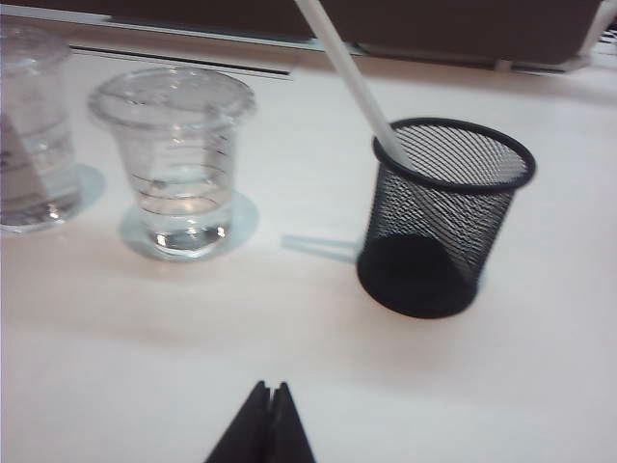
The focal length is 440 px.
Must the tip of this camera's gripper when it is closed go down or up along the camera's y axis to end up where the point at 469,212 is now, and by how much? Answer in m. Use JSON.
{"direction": "up", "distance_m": 0.046}

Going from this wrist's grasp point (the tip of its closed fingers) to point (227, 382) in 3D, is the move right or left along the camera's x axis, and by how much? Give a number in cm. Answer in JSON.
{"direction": "left", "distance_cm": 3.8}

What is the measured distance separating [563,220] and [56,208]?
1.340ft

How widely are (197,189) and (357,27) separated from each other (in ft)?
1.756

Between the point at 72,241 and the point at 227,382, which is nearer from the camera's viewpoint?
the point at 227,382

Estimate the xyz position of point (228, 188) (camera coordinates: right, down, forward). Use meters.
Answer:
(-0.057, -0.028, 0.296)

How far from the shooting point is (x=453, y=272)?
0.862 feet

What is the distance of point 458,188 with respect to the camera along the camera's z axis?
0.731 feet

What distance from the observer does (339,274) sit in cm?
30.8

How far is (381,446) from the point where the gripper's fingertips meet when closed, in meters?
0.142

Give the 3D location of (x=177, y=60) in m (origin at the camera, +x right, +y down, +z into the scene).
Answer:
(-0.199, -0.248, 0.645)

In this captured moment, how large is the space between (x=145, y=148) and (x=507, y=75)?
629 mm

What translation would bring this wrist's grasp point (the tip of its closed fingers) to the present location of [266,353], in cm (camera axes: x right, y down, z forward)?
(-1.8, 3.3, 15.5)

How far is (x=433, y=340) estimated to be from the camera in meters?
0.267

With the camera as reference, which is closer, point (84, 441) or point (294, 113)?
point (84, 441)

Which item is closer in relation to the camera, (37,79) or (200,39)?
(37,79)

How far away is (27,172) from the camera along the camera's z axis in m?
0.295

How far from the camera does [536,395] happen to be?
0.243 metres

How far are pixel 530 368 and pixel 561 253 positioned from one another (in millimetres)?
127

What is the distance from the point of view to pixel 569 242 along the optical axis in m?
0.356

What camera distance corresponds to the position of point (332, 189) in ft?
1.294

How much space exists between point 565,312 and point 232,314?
22.0 centimetres

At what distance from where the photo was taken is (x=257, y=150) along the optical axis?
1.445 feet

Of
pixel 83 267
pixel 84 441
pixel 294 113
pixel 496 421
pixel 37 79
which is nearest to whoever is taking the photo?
pixel 84 441

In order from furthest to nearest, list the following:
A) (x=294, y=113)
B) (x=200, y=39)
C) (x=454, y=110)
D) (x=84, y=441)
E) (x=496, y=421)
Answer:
(x=200, y=39), (x=454, y=110), (x=294, y=113), (x=496, y=421), (x=84, y=441)

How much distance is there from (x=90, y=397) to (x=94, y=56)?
0.563m

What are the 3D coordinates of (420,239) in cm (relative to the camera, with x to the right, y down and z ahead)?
(6.1, 0.5, 24.9)
